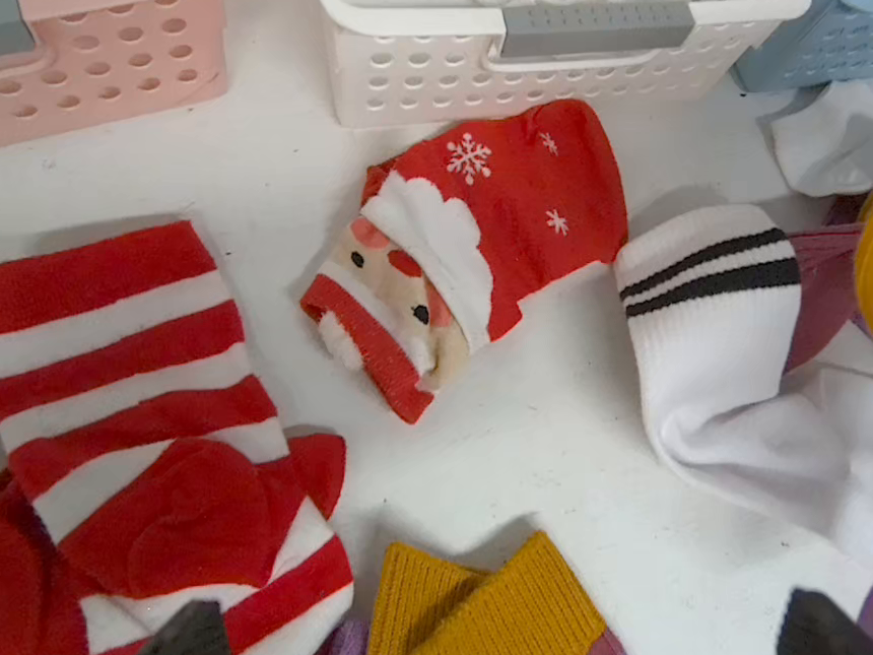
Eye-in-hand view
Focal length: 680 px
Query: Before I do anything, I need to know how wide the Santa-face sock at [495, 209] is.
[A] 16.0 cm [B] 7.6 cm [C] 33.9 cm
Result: B
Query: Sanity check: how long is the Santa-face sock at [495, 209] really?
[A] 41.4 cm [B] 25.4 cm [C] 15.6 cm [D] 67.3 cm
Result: C
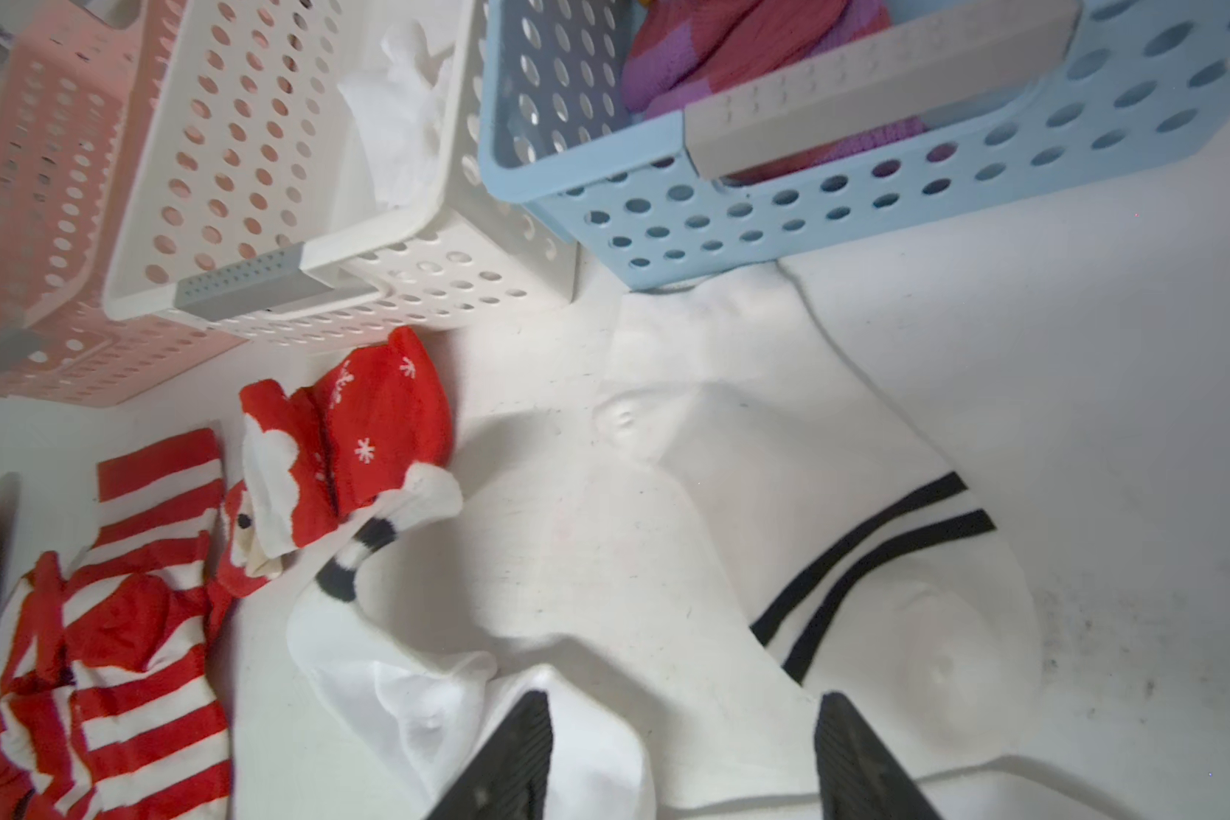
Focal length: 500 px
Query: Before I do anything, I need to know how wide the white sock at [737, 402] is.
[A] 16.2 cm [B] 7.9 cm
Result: B
